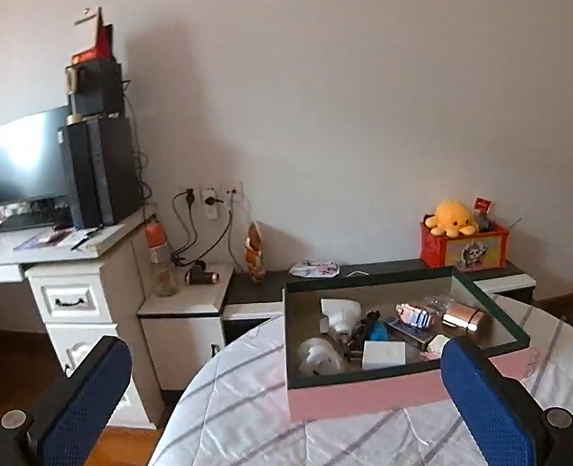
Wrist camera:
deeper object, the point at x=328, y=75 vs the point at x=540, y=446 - The point at x=328, y=75
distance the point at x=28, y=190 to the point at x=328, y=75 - 1.29 metres
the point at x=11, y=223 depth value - 1.31 metres
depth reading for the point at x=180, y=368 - 1.25 metres
